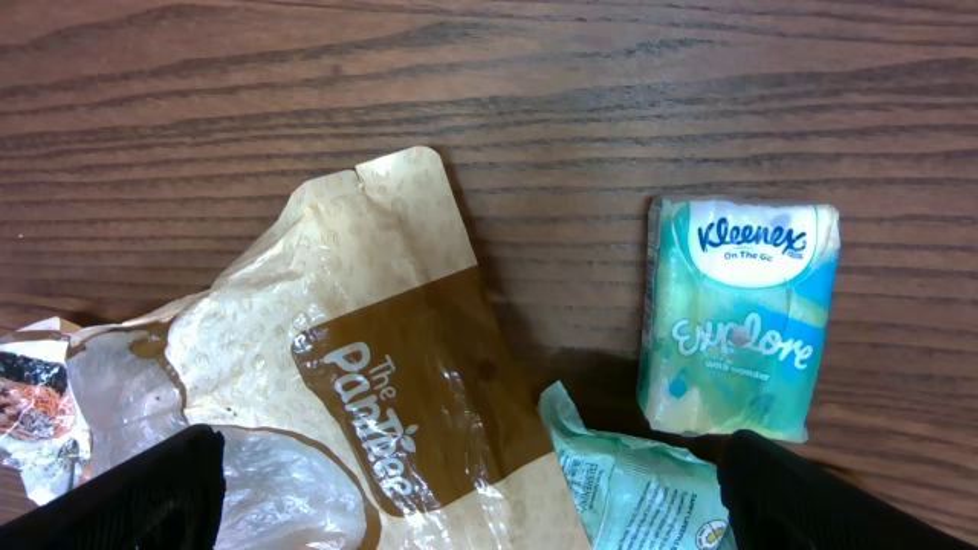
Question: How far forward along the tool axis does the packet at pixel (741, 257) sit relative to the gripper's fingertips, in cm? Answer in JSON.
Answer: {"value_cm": 6.4}

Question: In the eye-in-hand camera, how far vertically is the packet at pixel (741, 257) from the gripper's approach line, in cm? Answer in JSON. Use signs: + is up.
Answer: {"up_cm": 1.5}

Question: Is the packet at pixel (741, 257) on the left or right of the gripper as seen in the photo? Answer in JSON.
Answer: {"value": "right"}

